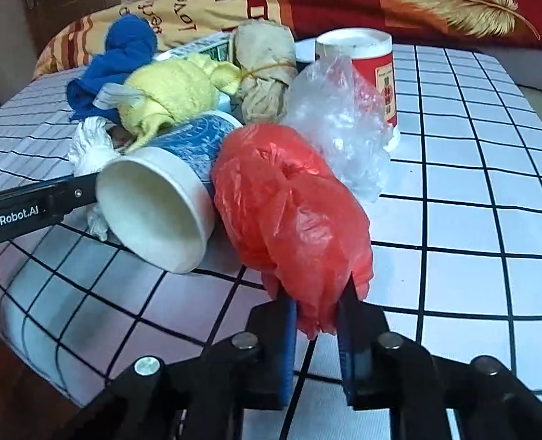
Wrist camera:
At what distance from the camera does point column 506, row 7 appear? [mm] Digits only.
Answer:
339
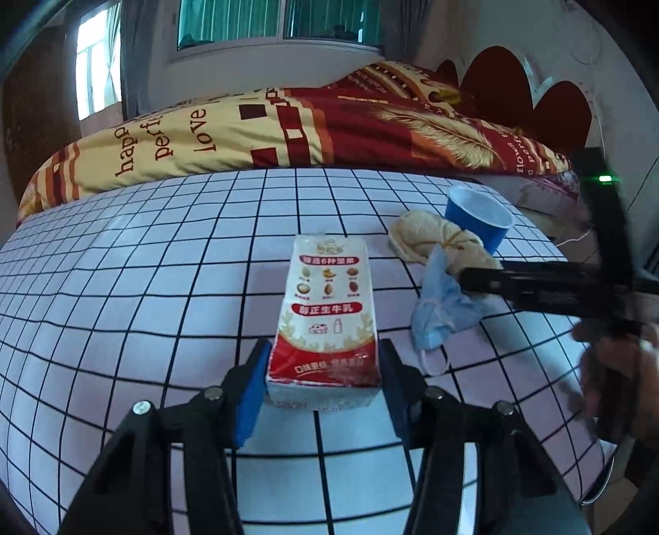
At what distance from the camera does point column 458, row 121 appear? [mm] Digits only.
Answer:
464
